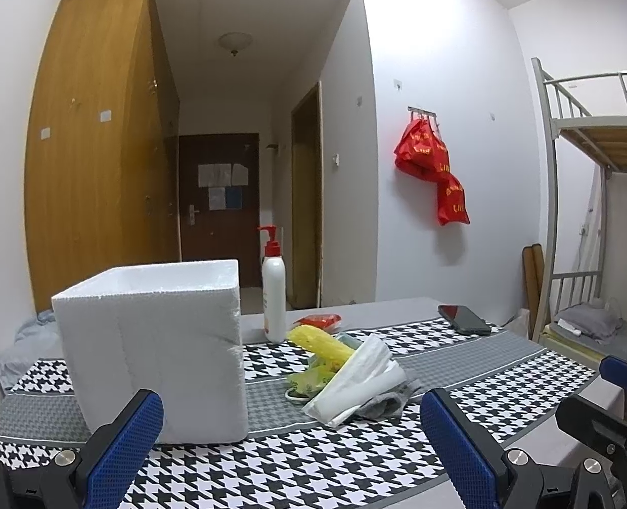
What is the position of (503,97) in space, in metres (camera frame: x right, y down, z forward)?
(1.436, -1.237, 1.815)

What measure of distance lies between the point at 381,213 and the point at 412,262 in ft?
1.102

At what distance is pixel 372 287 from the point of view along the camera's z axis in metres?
1.659

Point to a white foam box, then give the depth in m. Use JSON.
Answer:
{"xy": [152, 353], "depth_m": 0.230}

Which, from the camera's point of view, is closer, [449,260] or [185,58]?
[449,260]

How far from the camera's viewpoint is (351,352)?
360 millimetres

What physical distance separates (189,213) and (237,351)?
384.5cm

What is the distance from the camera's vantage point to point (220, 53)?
245.1 cm

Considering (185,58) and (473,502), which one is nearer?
(473,502)

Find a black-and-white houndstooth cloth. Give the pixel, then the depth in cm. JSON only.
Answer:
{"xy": [268, 474], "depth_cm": 22.1}

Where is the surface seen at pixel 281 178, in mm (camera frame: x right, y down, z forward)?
(-349, -875, 3491)

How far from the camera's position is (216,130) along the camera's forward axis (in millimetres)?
3710

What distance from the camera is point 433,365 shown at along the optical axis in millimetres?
433

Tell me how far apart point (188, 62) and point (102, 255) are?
232.2 centimetres

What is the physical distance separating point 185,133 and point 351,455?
4.145 meters

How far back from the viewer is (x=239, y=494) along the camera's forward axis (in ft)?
0.638

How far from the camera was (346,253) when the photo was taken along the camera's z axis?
77.76 inches

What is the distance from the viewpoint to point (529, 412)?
283 mm

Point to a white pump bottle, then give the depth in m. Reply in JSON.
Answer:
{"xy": [274, 297], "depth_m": 0.508}

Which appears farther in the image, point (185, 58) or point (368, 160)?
point (185, 58)
